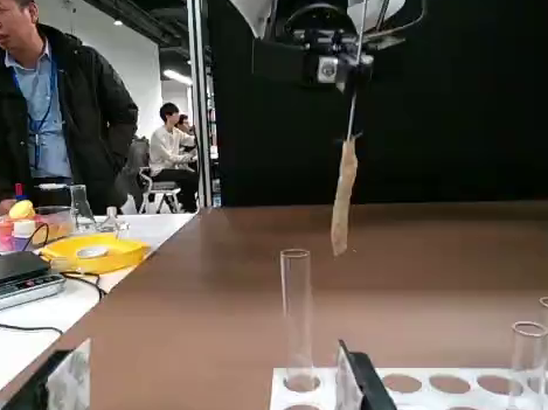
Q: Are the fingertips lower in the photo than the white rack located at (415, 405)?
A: no
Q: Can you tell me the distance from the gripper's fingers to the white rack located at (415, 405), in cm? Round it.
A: about 16 centimeters
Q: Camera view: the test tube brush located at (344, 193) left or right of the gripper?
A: right
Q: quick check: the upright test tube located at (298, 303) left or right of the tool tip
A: right
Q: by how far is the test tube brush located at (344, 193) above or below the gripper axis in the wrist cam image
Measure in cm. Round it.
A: 3 centimeters up
